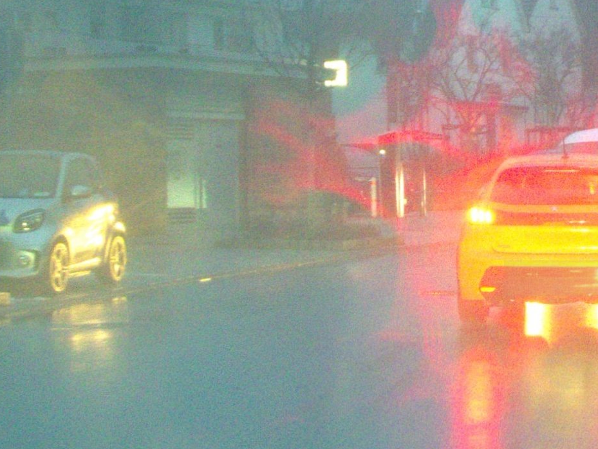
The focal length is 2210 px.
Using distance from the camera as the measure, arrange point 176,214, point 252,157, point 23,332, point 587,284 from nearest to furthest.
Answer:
1. point 587,284
2. point 23,332
3. point 176,214
4. point 252,157

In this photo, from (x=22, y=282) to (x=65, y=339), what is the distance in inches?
30.0

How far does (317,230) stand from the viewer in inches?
1366

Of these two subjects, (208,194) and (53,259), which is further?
(208,194)

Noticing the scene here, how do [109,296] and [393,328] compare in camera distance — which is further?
[109,296]

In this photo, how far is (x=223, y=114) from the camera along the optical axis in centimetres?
3845

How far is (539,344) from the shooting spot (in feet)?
56.9

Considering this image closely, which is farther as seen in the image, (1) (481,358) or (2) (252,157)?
(2) (252,157)

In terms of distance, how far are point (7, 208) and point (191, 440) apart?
1225 cm

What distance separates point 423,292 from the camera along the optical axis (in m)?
17.5

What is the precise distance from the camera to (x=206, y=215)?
126 feet

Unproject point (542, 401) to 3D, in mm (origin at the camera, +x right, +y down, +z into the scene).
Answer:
(1923, 1383, 17366)

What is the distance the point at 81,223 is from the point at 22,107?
1449cm

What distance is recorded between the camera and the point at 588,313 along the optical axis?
17248 millimetres

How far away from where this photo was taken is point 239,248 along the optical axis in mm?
33365

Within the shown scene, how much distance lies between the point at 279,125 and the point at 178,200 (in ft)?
12.6

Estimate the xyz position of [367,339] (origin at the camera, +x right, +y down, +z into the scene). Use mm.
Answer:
(536, 903, 17438)

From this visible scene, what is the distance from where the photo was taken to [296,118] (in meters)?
40.4

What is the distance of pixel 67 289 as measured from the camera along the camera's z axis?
924 inches

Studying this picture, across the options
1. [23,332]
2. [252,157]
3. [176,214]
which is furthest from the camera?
[252,157]

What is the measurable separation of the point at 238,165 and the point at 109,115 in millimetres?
2790

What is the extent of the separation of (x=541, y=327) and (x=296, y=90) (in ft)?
76.8

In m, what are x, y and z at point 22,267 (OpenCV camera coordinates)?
(-2.91, 0.45, 23.48)
